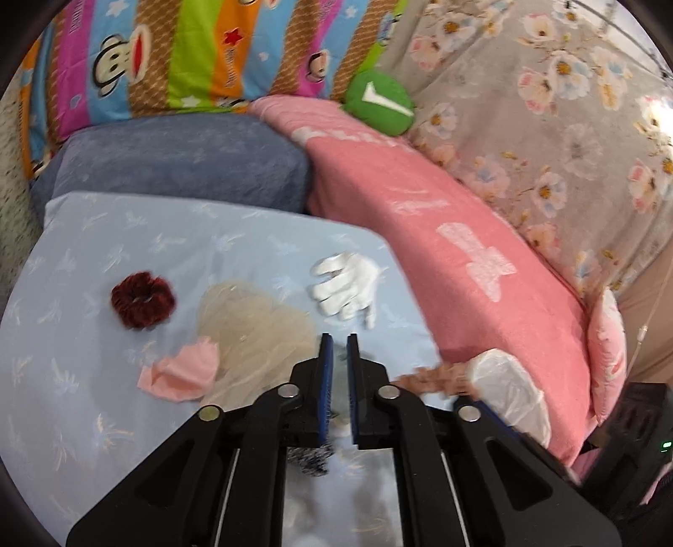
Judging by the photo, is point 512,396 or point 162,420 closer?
point 162,420

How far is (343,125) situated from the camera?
2.760ft

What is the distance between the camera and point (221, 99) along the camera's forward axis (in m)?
0.678

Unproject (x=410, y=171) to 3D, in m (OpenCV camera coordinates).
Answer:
(0.223, -0.340, 0.782)

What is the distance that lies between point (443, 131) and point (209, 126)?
94.0 cm

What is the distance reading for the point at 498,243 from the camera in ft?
2.274

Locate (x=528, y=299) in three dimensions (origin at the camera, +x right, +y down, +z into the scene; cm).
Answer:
(48.8, 6.4, 54.7)

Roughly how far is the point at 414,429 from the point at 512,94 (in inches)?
45.71

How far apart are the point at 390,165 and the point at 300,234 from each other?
1.525ft

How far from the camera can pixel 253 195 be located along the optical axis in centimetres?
62.8

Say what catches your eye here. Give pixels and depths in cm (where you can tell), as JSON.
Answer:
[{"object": "beige mesh", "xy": [252, 324]}, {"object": "blue cushion", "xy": [181, 155], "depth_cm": 46.1}, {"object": "pink blanket", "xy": [442, 219], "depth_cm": 60.9}]

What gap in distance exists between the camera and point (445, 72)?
81.6 centimetres

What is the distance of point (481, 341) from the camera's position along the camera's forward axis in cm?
44.8

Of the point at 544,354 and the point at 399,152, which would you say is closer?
the point at 544,354

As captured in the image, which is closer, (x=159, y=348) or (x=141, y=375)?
(x=141, y=375)

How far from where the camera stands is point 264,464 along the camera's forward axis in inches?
1.86

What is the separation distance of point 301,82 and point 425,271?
869 mm

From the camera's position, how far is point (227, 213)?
386mm
